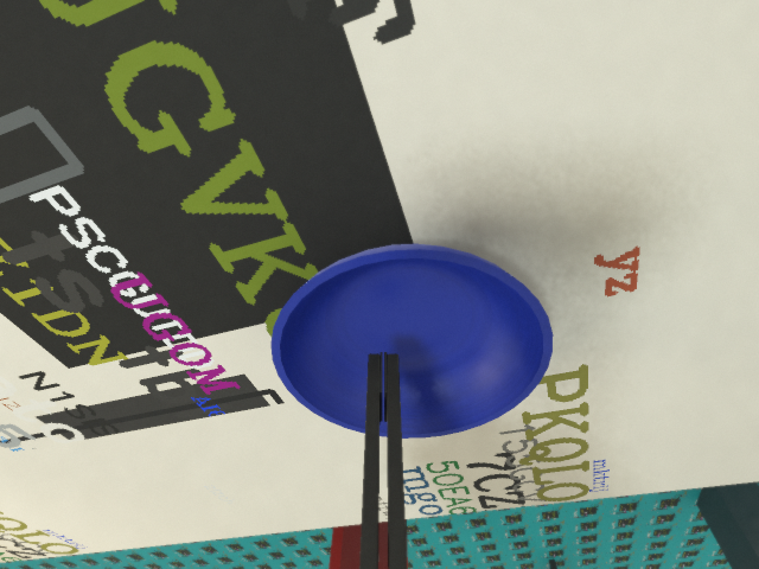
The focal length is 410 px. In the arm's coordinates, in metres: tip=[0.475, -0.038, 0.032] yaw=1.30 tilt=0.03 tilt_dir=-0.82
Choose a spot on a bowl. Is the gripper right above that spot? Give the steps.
Bowl: pixel (420, 319)
Where the gripper would land: (384, 320)
Gap right in the image ≈ 0.013 m
Gap up in the image ≈ 0.002 m
Image right, in the arm's axes = (cos(yaw), sin(yaw)) = (cos(1.30), sin(1.30)) = (0.267, 0.964)
Image up, in the arm's axes = (-sin(yaw), cos(yaw)) = (-0.964, 0.267)
Move = gap right * image right + gap up * image up = 0.013 * (0.267, 0.964) + 0.002 * (-0.964, 0.267) = (0.002, 0.013) m
New position = tip + move = (0.475, -0.038) + (0.002, 0.013) = (0.477, -0.025) m
Distance to move = sqrt(0.002^2 + 0.013^2) = 0.013 m
Lined up (within 0.02 m)? 0.013 < 0.02, so yes
